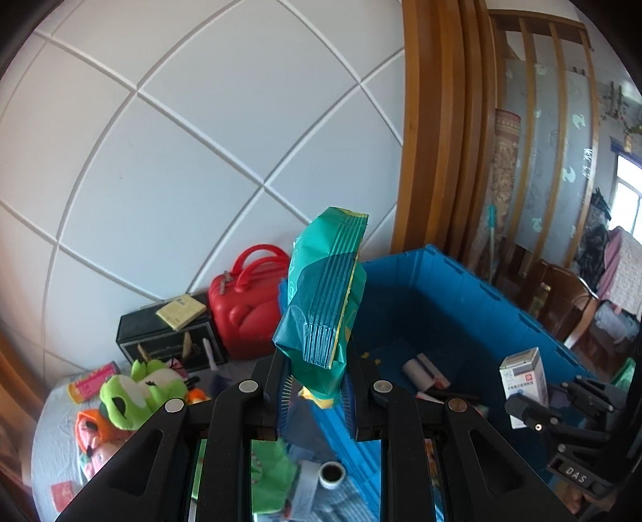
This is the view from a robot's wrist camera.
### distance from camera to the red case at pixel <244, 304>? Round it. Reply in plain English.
It's about 22in away.

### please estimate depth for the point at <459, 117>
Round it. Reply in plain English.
It's about 22in away.

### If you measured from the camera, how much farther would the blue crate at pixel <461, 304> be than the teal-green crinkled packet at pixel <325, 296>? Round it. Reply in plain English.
The blue crate at pixel <461, 304> sits 17in further back.

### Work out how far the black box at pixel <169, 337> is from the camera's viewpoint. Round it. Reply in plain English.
It's roughly 20in from the lens.

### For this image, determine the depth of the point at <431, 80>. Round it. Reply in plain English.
20in.

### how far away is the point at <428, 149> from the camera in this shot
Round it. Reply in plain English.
Approximately 25in.

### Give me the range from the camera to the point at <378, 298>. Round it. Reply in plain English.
About 24in from the camera.

